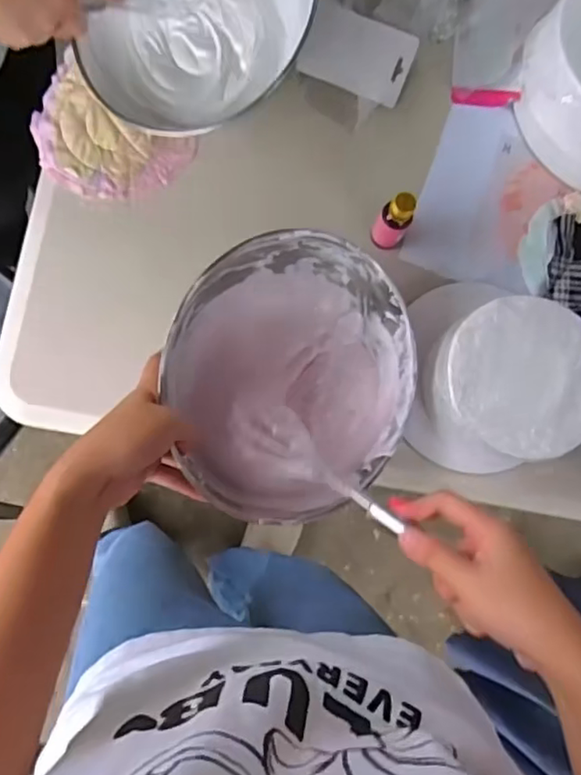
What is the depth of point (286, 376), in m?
0.475
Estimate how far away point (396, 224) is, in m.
0.578
